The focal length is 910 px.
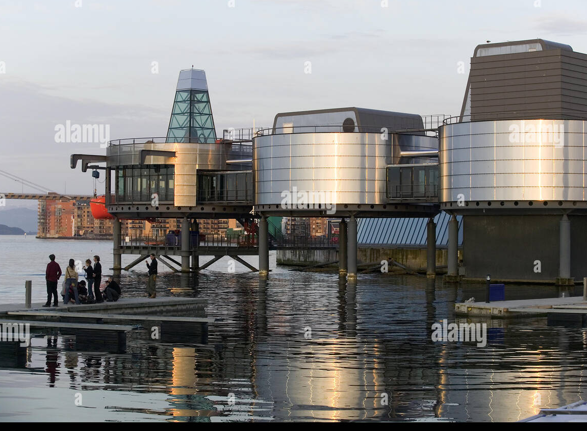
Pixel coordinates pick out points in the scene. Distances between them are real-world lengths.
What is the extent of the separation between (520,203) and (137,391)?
4969 cm

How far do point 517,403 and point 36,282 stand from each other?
2517 inches

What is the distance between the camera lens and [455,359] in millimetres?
27740

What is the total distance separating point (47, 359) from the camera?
2807cm

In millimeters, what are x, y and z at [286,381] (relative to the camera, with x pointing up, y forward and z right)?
(-4289, 23543, -171)

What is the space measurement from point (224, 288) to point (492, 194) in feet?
69.2

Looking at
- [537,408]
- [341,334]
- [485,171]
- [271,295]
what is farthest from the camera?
[485,171]

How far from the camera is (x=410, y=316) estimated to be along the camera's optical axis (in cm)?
4303

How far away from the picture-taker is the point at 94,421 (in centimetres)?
1848

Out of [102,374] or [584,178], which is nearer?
[102,374]

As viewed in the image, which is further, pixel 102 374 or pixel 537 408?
pixel 102 374

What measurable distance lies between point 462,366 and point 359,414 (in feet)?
24.9

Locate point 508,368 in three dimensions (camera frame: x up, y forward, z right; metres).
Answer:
(-4.36, 26.02, 6.16)

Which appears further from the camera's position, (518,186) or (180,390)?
(518,186)

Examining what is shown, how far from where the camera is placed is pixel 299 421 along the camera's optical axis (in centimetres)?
1851

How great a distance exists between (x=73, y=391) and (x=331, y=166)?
5694cm

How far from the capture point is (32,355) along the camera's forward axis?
94.9 ft

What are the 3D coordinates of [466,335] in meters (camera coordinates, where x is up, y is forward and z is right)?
(-4.53, 34.29, 6.53)

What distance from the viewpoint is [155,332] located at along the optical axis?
35237 millimetres

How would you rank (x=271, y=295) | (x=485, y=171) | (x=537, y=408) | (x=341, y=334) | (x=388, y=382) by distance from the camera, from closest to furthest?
(x=537, y=408), (x=388, y=382), (x=341, y=334), (x=271, y=295), (x=485, y=171)

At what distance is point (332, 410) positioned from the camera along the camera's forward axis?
1976 centimetres

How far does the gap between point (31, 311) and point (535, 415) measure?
80.2ft

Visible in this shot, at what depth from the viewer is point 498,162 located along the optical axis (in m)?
67.9
